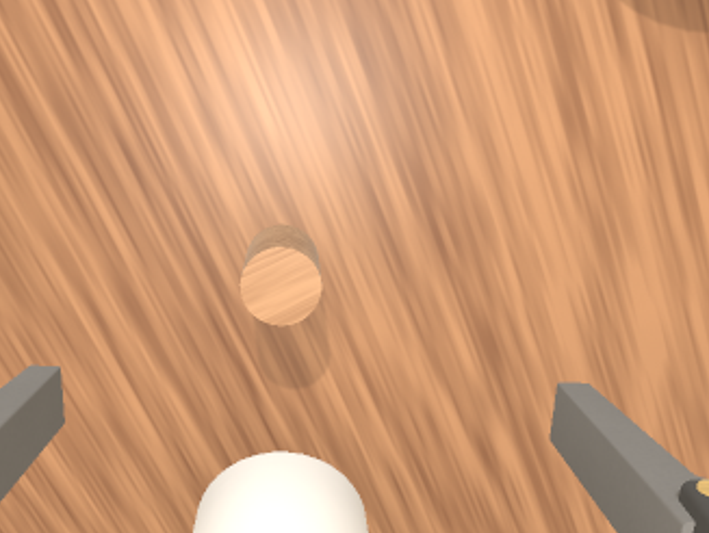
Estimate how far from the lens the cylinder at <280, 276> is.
23.7 centimetres.
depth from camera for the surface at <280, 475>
27.2 centimetres.
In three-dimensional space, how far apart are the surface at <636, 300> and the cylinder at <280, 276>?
13.3 centimetres.
